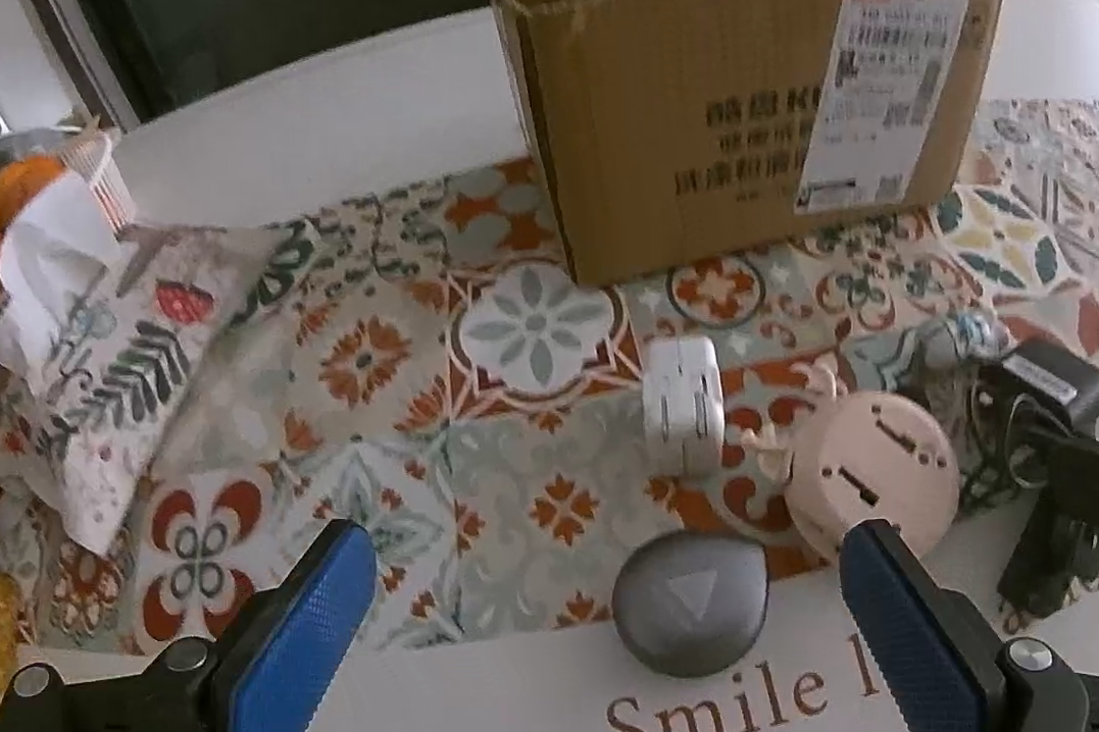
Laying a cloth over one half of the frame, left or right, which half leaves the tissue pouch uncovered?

Right.

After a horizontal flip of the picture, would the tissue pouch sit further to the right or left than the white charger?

Right.

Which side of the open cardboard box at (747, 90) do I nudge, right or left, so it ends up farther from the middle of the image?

Left.

